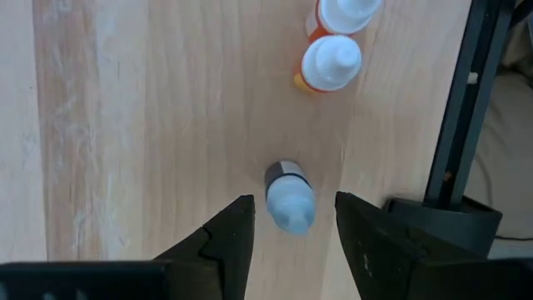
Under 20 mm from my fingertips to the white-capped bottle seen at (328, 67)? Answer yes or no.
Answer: No.
